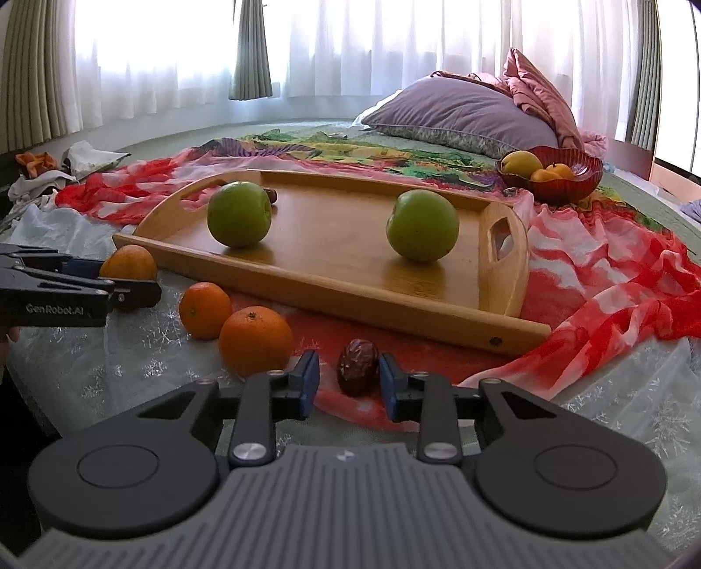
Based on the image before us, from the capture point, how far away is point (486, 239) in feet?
0.943

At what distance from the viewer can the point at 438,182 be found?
1.637 feet

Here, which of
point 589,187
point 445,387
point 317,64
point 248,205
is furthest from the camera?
point 317,64

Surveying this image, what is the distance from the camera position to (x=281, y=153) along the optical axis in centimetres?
67.1

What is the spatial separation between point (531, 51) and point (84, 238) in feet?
6.063

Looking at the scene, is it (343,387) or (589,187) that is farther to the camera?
(589,187)

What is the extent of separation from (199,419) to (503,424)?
71 mm

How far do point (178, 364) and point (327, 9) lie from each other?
191.6 centimetres

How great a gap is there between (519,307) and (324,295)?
12.2 cm

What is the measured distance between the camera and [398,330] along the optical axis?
7.62 inches

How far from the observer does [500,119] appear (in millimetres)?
803

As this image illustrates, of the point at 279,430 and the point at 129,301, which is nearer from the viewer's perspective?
the point at 279,430

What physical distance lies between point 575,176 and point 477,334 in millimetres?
515

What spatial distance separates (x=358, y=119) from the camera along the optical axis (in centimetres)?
118.9

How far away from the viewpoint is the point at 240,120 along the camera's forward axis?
177.3cm

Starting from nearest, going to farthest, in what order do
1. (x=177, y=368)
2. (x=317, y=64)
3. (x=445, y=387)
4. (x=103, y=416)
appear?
(x=445, y=387) → (x=103, y=416) → (x=177, y=368) → (x=317, y=64)

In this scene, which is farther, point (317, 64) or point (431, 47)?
point (317, 64)

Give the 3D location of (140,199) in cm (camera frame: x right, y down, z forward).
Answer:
(-28.6, -11.1, 37.7)

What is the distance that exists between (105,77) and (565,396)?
5.035ft

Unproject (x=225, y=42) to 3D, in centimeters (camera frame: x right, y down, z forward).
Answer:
(-70.2, -136.7, 141.8)

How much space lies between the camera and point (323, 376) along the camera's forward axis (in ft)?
0.549

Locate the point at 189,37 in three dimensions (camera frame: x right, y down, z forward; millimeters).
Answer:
(-797, -1225, 1163)

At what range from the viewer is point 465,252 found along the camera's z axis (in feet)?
0.914
